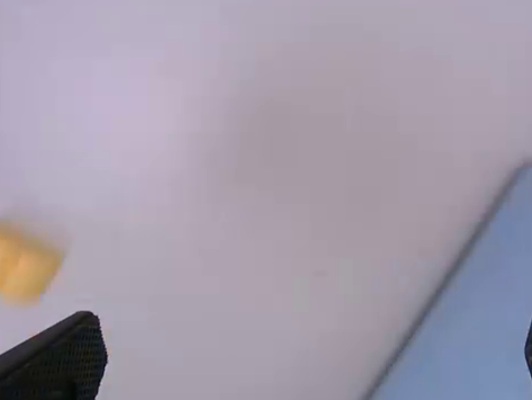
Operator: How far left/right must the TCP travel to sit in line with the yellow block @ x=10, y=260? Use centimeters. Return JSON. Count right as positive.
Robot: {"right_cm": -18.5}
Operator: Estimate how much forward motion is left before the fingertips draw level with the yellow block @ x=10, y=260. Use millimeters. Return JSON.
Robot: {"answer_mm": 146}
